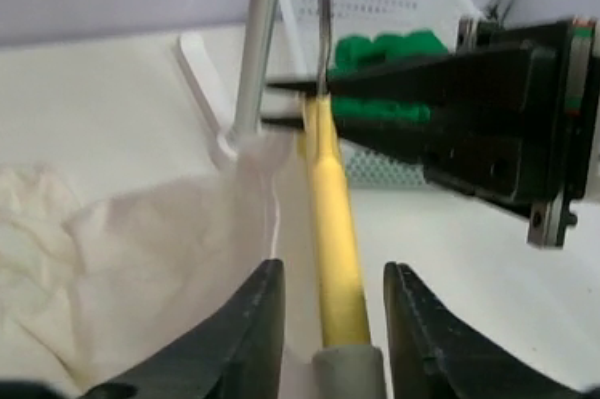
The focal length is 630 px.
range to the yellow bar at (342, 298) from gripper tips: 0.5 cm.
